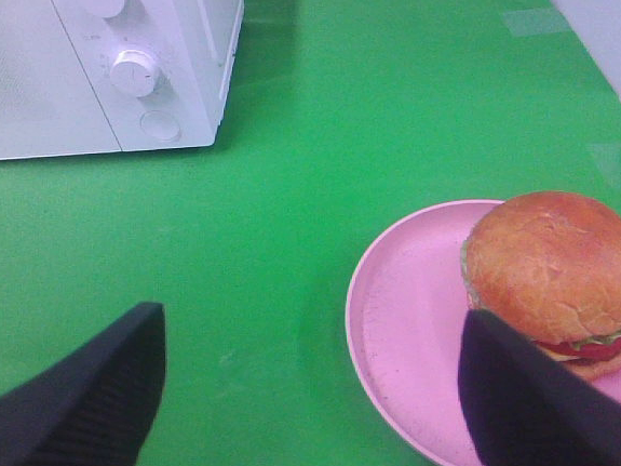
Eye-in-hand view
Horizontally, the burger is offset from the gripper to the right.
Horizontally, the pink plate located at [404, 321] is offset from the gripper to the right.
